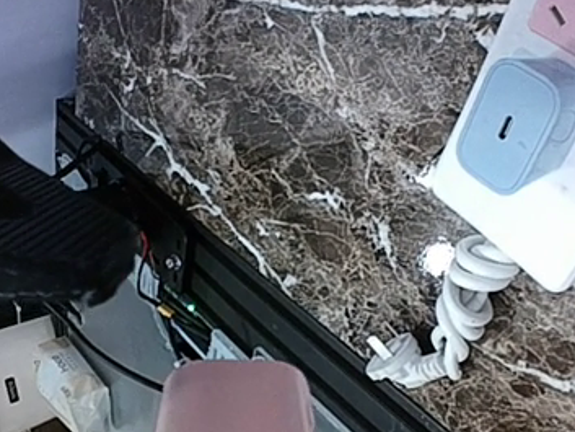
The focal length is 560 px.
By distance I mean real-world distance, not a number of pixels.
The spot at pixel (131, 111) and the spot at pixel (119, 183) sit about 7.1 cm from each other.
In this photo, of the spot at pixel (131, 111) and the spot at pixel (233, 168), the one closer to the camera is the spot at pixel (233, 168).
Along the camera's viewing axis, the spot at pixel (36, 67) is 59.5 cm out.
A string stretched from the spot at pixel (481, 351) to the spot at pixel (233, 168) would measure 21.6 cm.
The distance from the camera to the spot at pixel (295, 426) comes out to 8.2 cm.
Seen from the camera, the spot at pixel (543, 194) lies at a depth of 20.5 cm.
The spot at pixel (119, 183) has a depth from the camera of 52.0 cm.
